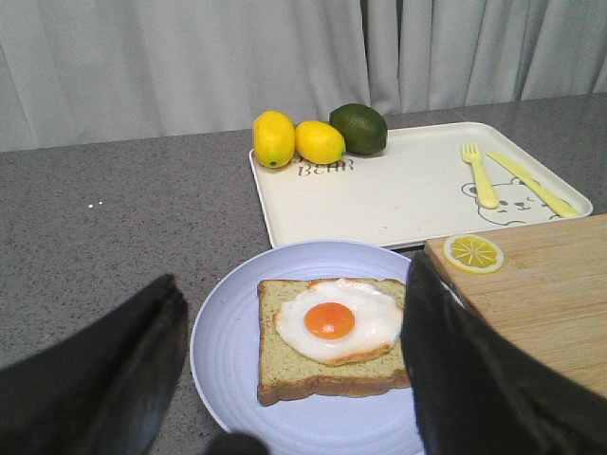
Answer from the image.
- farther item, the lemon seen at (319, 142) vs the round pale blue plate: The lemon
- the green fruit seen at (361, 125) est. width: 0.059 metres
